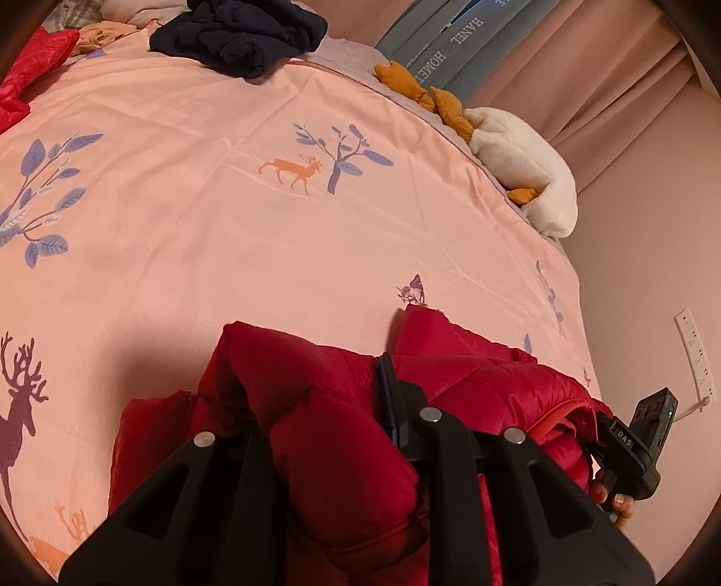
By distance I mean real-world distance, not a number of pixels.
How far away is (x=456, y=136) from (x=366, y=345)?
616 mm

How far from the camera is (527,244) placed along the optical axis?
626 millimetres

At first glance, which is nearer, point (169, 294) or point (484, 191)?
point (169, 294)

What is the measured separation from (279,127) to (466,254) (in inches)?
12.51

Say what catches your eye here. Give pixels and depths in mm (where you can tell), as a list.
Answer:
- red puffer jacket (342, 405): 71 mm
- pink bed cover (225, 216): 188 mm
- dark navy garment (238, 35)

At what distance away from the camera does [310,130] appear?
334mm

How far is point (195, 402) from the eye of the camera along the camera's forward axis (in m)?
0.097

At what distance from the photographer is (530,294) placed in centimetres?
48.0

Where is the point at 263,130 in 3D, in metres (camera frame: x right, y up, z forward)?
(-0.112, 0.193, 0.276)

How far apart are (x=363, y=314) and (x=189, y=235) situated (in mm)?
144

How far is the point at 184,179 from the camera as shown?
0.594 feet

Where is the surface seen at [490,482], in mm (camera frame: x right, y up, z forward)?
(40, -58, 63)

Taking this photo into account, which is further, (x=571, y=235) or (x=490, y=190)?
(x=571, y=235)

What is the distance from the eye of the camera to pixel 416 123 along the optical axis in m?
0.452

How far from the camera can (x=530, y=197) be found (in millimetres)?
628

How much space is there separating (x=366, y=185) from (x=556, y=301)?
636 mm

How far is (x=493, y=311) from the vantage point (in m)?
0.353
